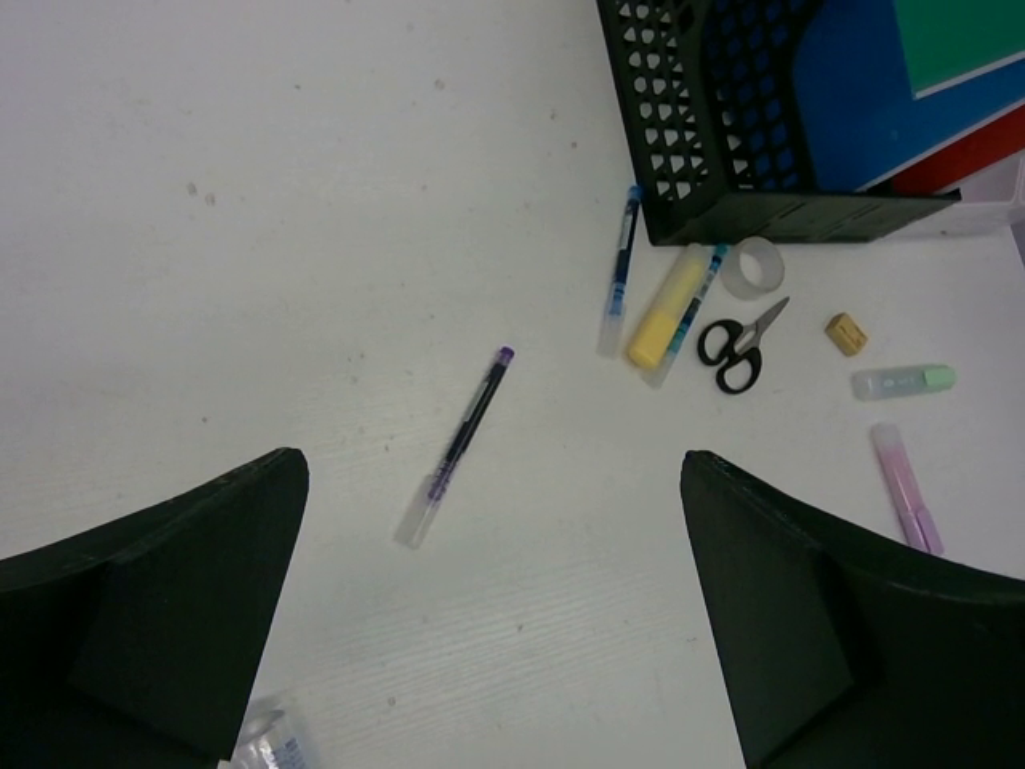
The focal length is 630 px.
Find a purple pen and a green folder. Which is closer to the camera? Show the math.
Purple pen: pixel (418, 519), depth ≈ 37.5 cm
Green folder: pixel (958, 40), depth ≈ 33.0 cm
Depths: 33.0 < 37.5
Closer: green folder
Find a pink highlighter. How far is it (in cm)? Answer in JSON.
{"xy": [913, 513], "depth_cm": 51.6}
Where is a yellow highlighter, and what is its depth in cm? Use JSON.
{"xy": [652, 337], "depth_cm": 44.6}
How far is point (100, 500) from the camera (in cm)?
31.7
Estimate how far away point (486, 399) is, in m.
0.399
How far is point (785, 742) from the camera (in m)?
0.093
